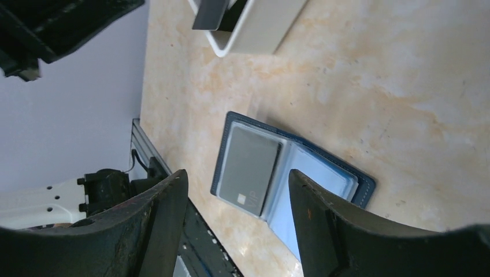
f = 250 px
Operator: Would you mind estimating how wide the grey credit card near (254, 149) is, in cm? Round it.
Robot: I'd put it at 5 cm.
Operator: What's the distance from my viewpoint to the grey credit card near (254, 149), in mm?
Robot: It's 250 mm away.
